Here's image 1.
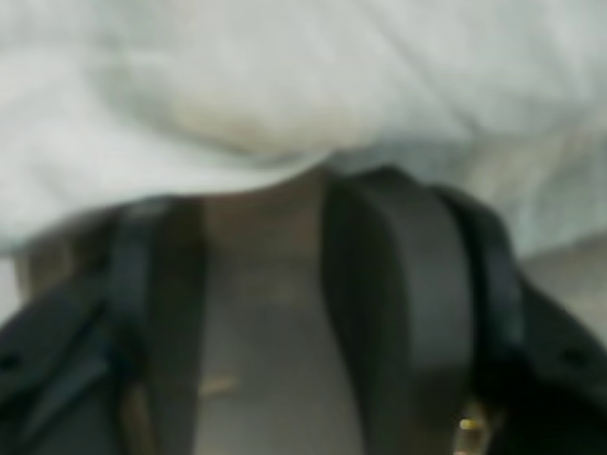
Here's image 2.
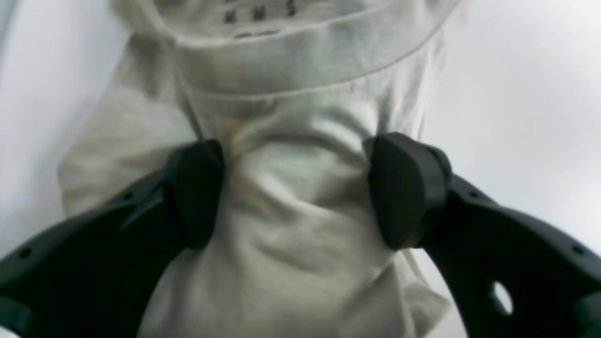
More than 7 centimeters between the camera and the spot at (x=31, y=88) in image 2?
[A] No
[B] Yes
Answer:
[B] Yes
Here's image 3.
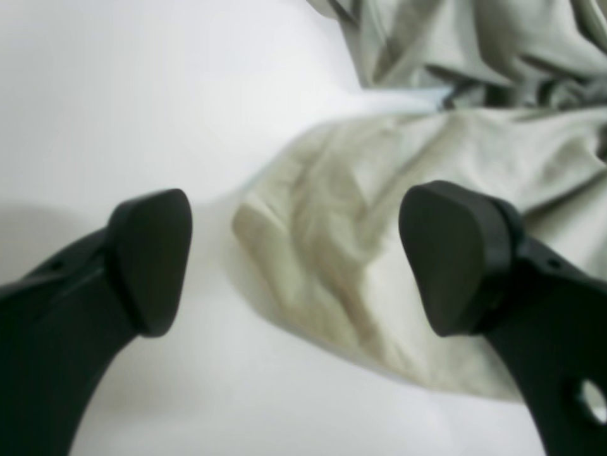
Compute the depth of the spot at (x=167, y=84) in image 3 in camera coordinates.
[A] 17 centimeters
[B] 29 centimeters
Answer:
[A] 17 centimeters
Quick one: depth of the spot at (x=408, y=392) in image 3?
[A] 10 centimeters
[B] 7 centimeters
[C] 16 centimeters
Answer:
[C] 16 centimeters
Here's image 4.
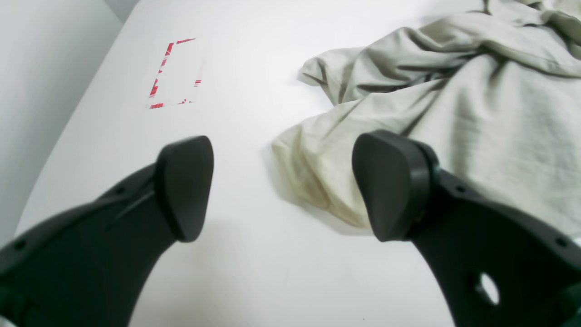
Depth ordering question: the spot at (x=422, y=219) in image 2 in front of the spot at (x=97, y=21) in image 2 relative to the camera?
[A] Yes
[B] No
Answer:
[A] Yes
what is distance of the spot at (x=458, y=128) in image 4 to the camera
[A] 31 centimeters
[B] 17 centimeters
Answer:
[B] 17 centimeters
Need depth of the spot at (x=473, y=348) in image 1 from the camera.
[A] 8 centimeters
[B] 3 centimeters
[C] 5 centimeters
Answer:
[A] 8 centimeters
